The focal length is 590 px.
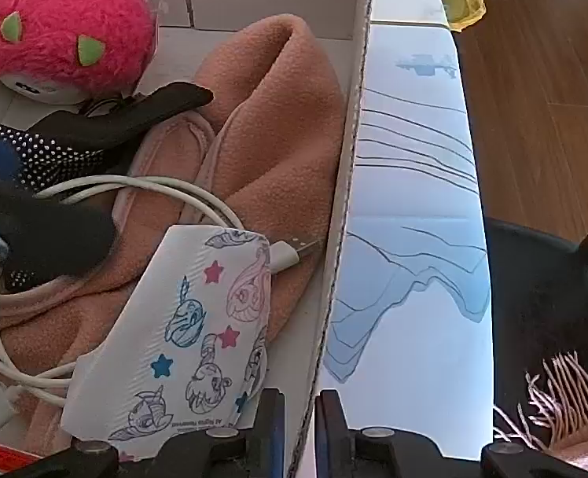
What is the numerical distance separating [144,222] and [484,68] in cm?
129.3

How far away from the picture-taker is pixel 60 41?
0.24 metres

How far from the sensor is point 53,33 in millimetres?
239

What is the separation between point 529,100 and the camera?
1.30m

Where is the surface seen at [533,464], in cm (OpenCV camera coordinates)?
(3.7, 3.5, 8.2)

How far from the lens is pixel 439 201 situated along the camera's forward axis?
0.28 meters

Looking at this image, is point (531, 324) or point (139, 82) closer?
point (139, 82)

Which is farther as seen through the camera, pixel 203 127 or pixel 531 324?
pixel 531 324

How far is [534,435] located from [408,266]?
35.5cm

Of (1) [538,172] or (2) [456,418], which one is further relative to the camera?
(1) [538,172]

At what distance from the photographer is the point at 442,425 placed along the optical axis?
0.23 metres

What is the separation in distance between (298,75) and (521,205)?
1016mm

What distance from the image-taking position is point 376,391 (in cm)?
23.4

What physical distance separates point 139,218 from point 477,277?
0.15 meters

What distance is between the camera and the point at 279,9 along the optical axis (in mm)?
322

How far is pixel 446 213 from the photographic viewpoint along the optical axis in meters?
0.28

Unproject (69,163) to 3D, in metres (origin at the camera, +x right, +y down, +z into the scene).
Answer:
(-0.094, -0.032, 0.234)

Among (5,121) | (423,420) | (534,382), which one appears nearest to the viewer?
(423,420)

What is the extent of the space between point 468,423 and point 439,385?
0.068ft

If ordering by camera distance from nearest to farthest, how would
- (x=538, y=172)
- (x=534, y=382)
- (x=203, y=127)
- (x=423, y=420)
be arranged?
(x=423, y=420) < (x=203, y=127) < (x=534, y=382) < (x=538, y=172)

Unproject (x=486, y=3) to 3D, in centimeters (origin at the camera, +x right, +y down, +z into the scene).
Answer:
(53.3, -65.9, 148.2)

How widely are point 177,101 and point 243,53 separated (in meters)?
0.04

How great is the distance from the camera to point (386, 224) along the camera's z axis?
27.6cm
